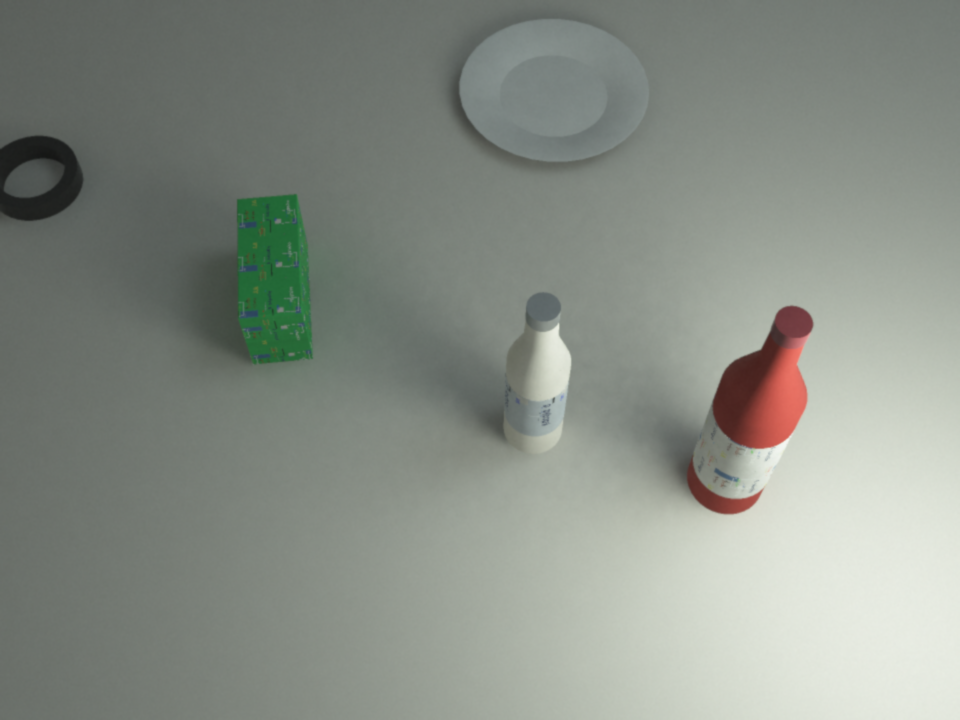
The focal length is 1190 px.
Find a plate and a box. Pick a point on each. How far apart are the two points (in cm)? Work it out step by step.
Plate: pixel (554, 90), depth ≈ 144.5 cm
Box: pixel (273, 279), depth ≈ 120.0 cm
Difference across the image ≈ 38.7 cm
Depth difference = 144.5 − 120.0 = 24.5 cm
Straight-line distance = √(difference across the image² + depth difference²) = √(38.7² + 24.5²) = 45.8 cm
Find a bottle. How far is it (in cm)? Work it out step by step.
Position in the image: (751, 418)
Edges: (717, 389), (794, 428)
Size in pixels = √((794 − 717)² + (428 − 389)²) = 86 px
Actual size ≈ 7.3 cm
Distance = focal length × actual size / size in pixels = 1190 × 7.3 / 86 = 101.0 cm
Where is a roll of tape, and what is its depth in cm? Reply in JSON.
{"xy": [51, 197], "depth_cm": 133.7}
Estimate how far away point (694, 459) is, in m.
1.152
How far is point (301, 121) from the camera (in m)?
1.425
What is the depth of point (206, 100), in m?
1.441
